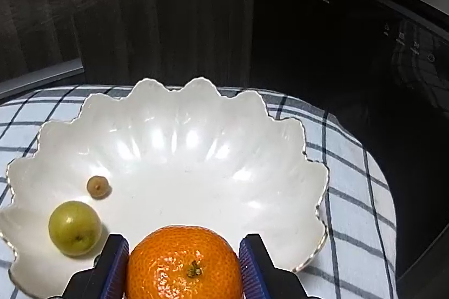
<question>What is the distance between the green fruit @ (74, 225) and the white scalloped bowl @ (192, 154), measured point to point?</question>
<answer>From the green fruit @ (74, 225) to the white scalloped bowl @ (192, 154) it is 0.154 m.</answer>
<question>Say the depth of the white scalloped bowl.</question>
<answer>Measured from the camera, the white scalloped bowl is 0.364 m away.</answer>
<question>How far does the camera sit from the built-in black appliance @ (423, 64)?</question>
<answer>The scene depth at the built-in black appliance @ (423, 64) is 0.350 m.</answer>
